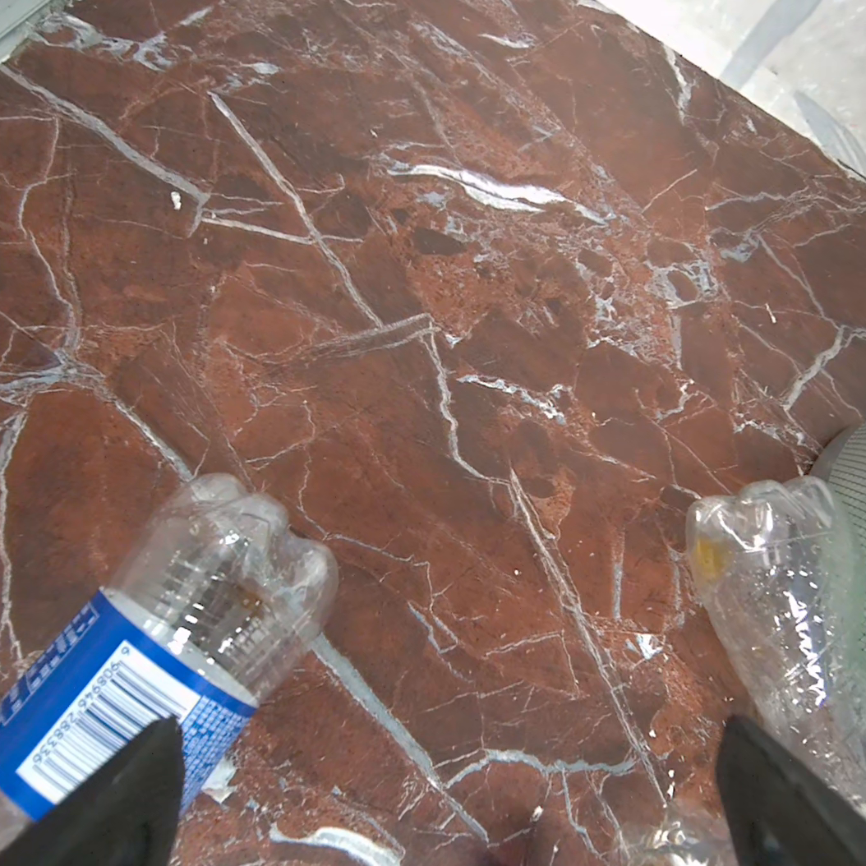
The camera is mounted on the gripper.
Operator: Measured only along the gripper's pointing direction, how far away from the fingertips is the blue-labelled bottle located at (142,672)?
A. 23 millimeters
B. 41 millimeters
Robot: B
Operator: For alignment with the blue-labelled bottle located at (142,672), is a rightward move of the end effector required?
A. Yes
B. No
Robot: B
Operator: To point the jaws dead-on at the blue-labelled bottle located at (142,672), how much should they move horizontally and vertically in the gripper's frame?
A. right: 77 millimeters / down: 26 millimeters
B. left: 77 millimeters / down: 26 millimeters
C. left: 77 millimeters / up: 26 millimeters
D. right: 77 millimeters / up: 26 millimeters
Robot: B
